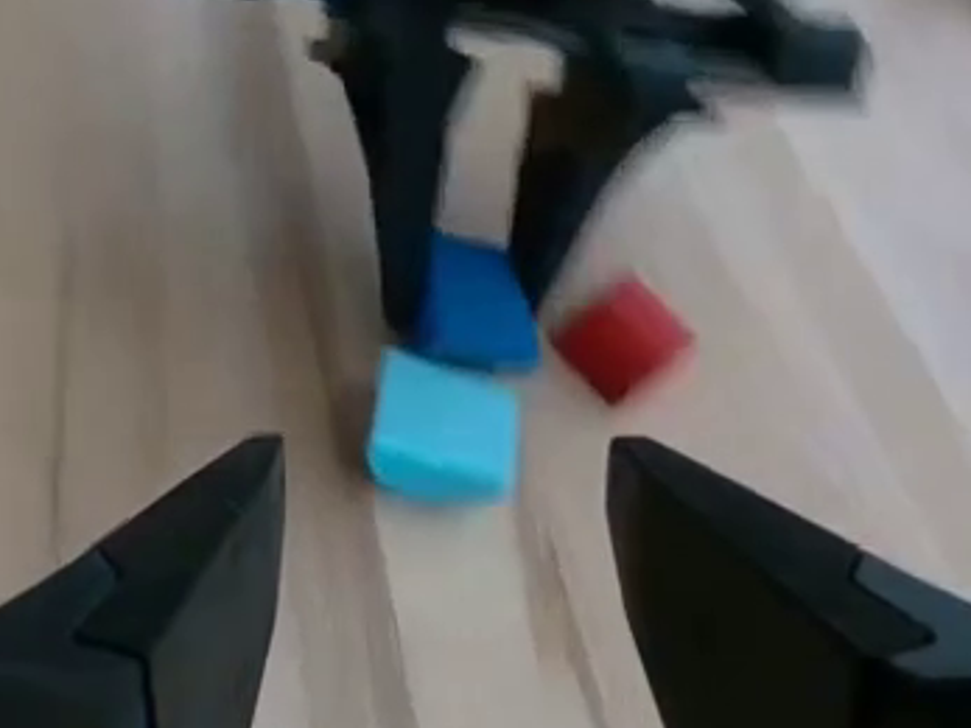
To bring the tool in line with the red block near 622,337, nudge it right.
Counting only the direction the gripper points, the blue block near 443,449 is ahead of the jaw tips by 0.094 metres.
Along where the gripper points, the separation between its tips and the red block near 622,337 is 0.148 metres.
